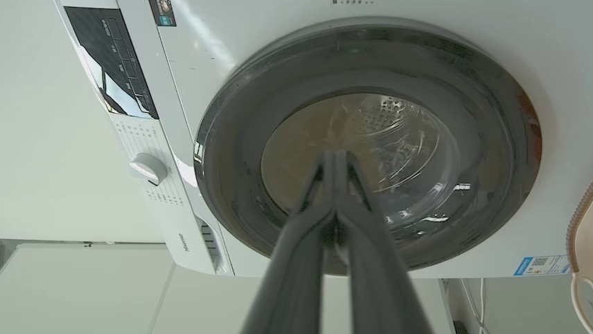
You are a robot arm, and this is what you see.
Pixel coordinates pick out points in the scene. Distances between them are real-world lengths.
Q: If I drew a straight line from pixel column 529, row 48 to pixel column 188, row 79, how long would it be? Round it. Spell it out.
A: seventeen inches
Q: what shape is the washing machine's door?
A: It's round, with a wide dark rim.
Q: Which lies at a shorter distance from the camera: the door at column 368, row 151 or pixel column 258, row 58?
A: pixel column 258, row 58
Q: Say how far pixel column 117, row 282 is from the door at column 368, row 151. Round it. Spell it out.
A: fifty-seven inches
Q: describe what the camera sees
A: A gripper in front of a white front-loading washing machine that appears turned sideways, with its round door, control knob and dark display panel in view and pale surfaces around it.
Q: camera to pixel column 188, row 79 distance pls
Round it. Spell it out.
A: eighteen inches
